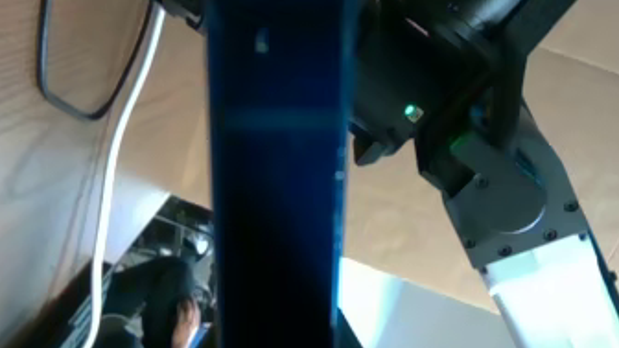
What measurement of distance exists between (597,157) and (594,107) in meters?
0.074

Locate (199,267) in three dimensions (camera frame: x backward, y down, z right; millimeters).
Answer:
(-2361, 363, -431)

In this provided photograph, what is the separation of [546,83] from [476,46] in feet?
2.136

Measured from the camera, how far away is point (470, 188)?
26.8cm

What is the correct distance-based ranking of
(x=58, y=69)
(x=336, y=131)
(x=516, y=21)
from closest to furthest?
(x=336, y=131), (x=516, y=21), (x=58, y=69)

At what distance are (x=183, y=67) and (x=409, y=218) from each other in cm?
43.9

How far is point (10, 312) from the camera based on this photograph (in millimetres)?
429

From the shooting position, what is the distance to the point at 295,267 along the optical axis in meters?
0.057

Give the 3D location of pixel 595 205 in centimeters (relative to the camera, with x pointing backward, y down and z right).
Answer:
(-89.7, 4.4, 41.9)

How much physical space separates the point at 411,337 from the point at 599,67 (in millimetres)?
3167

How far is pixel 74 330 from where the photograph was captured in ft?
1.734

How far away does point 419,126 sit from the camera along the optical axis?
275 millimetres

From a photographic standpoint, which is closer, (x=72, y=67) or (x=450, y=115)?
(x=450, y=115)

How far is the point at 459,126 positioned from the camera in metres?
0.265

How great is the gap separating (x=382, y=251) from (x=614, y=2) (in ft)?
1.605

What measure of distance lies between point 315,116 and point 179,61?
2.113ft

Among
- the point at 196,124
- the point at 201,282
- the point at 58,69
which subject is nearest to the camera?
the point at 58,69

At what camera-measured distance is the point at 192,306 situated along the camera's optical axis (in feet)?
6.905

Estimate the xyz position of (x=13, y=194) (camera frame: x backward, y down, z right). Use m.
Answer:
(-0.361, 0.012, -0.181)

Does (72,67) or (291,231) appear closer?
(291,231)

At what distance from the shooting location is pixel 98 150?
1.645ft

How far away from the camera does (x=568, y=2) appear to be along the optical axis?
252 millimetres

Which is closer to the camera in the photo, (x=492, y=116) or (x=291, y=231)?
(x=291, y=231)
